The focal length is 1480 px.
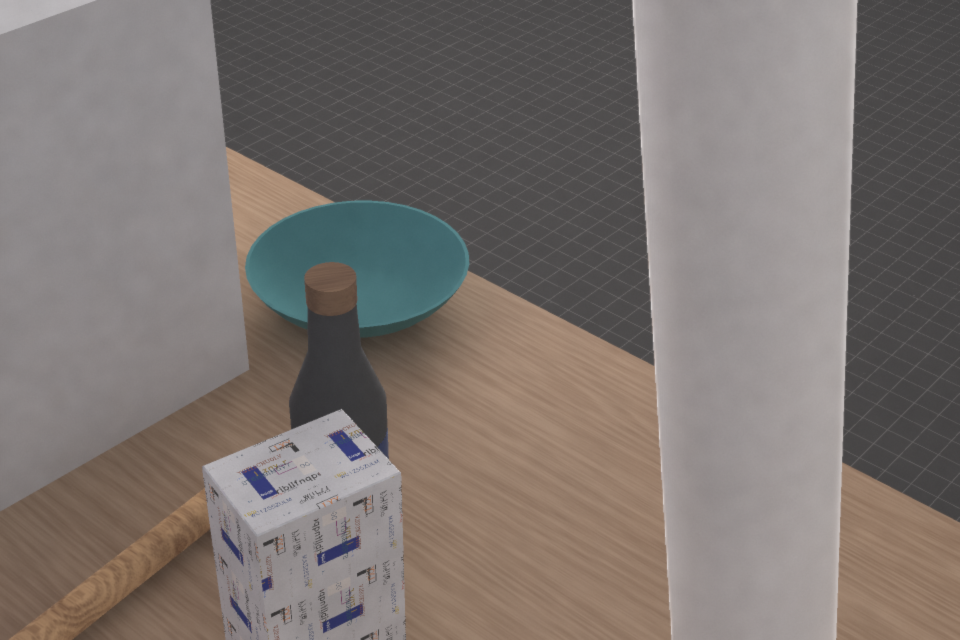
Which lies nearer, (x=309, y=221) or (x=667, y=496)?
(x=667, y=496)

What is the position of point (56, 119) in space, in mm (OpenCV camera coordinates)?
(-263, -125, 921)

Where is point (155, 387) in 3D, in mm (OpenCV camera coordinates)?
(-238, 50, 1088)

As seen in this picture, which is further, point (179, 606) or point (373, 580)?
point (179, 606)

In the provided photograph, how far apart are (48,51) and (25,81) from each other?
0.90 inches

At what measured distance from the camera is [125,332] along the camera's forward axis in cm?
104.2

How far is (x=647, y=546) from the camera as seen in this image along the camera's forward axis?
1.007 metres

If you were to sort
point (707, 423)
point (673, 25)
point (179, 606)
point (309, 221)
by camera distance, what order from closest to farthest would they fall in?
point (673, 25)
point (707, 423)
point (179, 606)
point (309, 221)

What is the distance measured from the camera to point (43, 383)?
39.62 inches

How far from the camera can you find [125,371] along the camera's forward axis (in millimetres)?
1058

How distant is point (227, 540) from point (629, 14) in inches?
100.73

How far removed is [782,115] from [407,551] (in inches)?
25.39

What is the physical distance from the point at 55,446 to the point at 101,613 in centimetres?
15.1

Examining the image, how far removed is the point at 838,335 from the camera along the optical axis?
0.467m

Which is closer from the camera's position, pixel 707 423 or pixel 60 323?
pixel 707 423

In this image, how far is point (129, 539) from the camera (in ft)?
3.304

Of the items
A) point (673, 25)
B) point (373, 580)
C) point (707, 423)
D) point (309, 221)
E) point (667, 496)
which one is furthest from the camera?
point (309, 221)

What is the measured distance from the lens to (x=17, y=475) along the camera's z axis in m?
1.025

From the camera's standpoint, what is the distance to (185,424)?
110.3cm

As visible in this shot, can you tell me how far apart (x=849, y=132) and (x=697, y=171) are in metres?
0.048

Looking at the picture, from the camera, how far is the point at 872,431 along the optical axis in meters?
2.116

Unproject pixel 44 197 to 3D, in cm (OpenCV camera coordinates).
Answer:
(-27.6, -7.8, 94.0)

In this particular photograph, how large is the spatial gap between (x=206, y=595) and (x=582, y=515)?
261 mm
